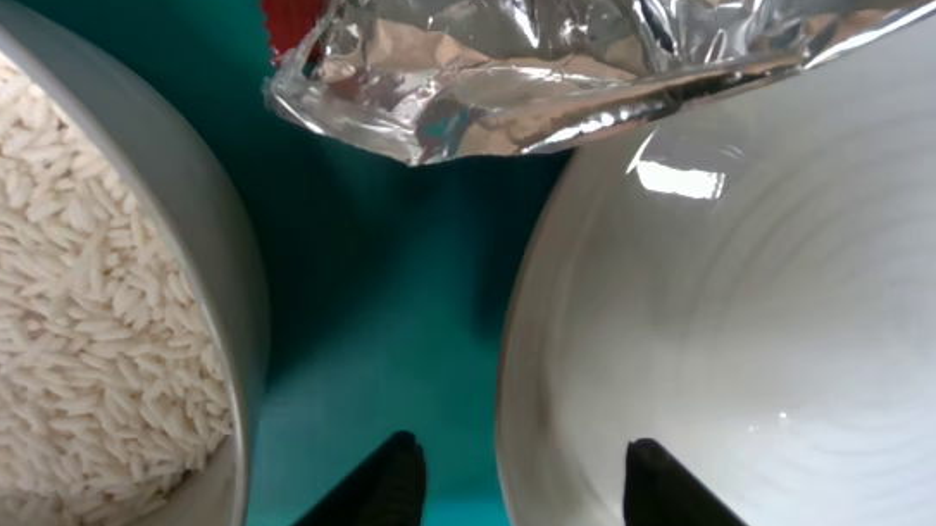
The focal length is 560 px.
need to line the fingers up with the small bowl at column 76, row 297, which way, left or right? Left
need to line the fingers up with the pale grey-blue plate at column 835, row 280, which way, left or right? Right
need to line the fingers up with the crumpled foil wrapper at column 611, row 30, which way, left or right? Right
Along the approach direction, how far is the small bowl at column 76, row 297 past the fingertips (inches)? 0.5 in
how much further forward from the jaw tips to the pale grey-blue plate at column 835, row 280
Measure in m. 0.037 m
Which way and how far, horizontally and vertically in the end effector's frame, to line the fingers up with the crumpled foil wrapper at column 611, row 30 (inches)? Right by 0.5 in, up by 2.6 in
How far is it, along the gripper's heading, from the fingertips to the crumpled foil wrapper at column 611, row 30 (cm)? 1.2 cm
